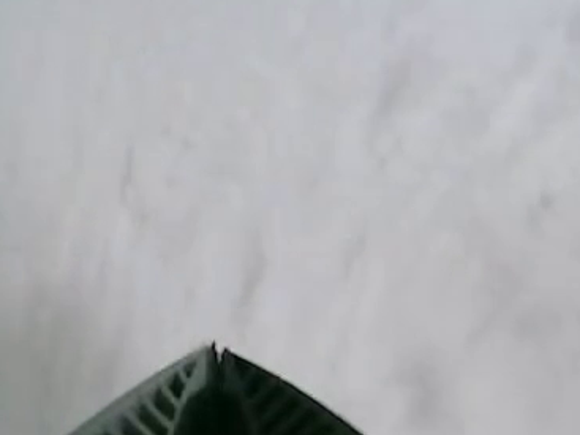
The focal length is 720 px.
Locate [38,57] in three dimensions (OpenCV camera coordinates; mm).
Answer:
(-77, -49, 218)

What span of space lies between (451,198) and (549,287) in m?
0.034

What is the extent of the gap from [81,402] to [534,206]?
0.134m

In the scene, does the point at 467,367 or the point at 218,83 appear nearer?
the point at 467,367

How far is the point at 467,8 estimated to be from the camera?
0.213 metres

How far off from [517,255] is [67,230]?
0.125 metres

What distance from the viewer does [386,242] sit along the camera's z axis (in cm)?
19.9

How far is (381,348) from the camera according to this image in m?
0.192

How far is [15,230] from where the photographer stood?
0.672 feet

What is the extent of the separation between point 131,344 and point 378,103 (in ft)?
0.318

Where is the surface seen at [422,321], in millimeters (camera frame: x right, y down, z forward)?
(35, 28, 194)

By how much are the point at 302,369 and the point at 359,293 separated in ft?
0.084

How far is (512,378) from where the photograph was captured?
0.190m

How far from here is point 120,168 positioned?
20.8 cm

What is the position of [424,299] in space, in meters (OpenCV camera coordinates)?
(0.036, 0.022, 0.195)

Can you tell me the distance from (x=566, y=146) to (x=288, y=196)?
7.7 cm

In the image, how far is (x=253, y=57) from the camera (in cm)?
21.3

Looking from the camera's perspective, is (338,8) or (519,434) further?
(338,8)

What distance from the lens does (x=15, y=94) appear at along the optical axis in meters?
0.215

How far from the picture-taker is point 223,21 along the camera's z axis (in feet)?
0.710
